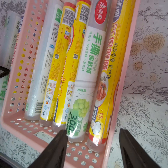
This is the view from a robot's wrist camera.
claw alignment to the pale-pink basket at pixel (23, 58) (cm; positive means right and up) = -17.9, +3.2
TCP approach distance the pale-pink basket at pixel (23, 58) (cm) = 18.0
